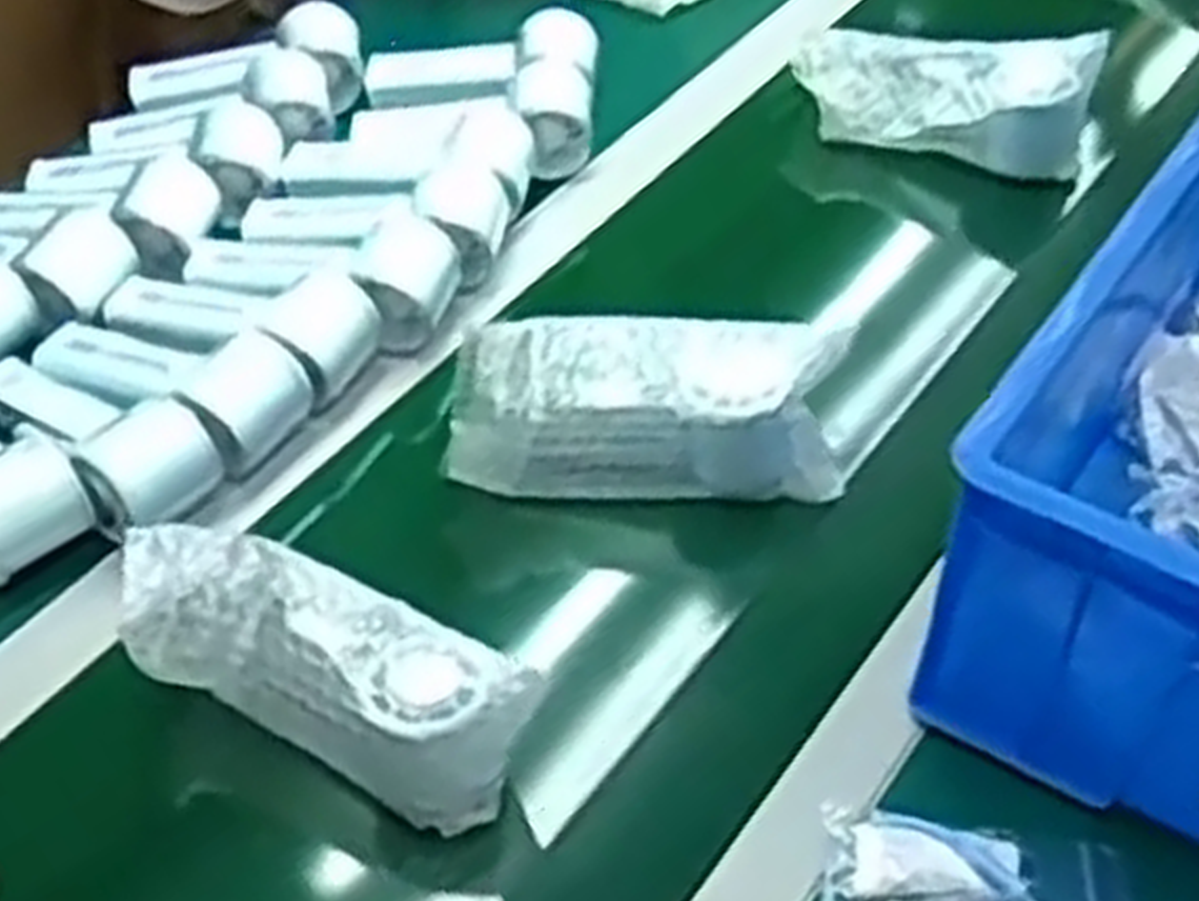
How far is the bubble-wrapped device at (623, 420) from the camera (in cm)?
83.9
